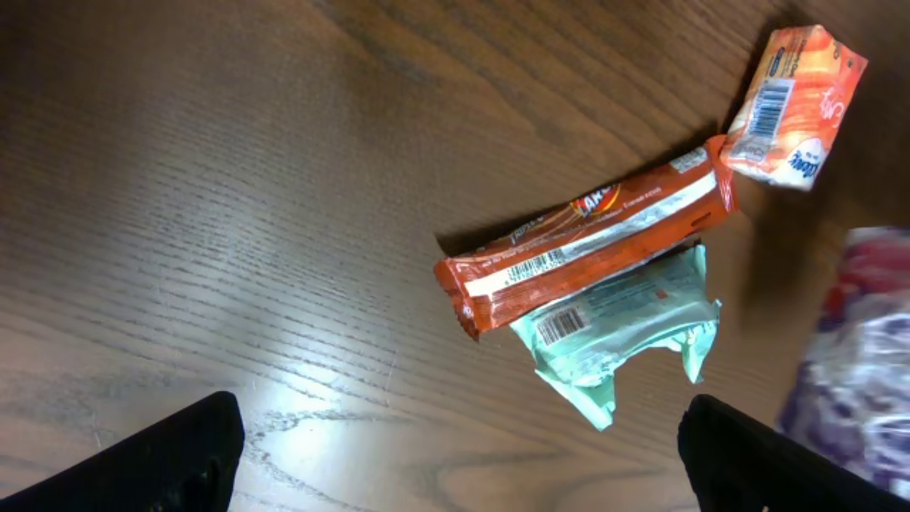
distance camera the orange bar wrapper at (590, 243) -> around 24.1 cm
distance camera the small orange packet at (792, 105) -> around 23.0 cm
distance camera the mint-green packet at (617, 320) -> around 24.3 cm
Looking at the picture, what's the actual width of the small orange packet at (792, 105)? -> around 4.8 cm
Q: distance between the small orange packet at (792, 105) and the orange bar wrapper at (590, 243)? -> around 12.1 cm
